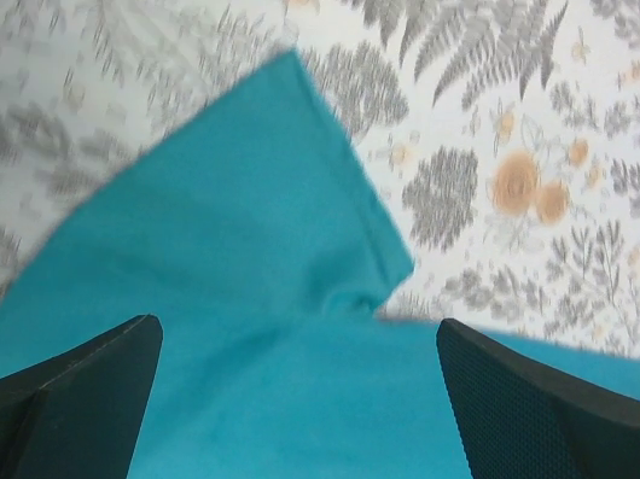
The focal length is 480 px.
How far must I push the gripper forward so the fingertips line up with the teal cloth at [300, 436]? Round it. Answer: 3 cm
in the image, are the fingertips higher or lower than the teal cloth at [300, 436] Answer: higher
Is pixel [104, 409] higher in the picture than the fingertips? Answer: no
